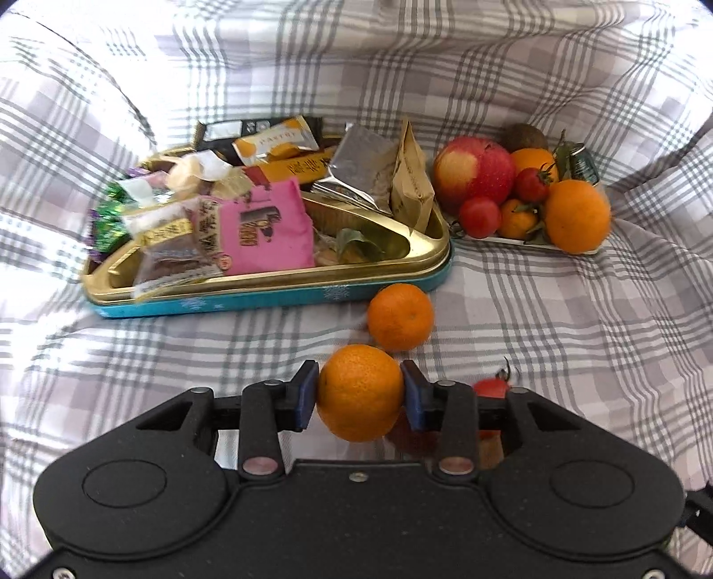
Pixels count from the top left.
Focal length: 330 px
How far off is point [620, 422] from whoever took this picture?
From the lens, point [620, 422] is about 6.9 in away.

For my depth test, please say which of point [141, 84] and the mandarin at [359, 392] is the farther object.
Comparing how far point [141, 84] and the mandarin at [359, 392] are from the camera, the farther is point [141, 84].

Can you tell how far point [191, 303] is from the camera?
Looking through the camera, point [191, 303] is about 8.1 in away.

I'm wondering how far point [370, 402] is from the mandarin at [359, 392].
Measured point to point, the mandarin at [359, 392] and point [370, 402] are 0.2 in apart.

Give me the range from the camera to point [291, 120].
The camera's distance to point [291, 120] comes out to 12.1 in.

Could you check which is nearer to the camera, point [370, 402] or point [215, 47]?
Comparing point [370, 402] and point [215, 47], the smaller distance from the camera belongs to point [370, 402].

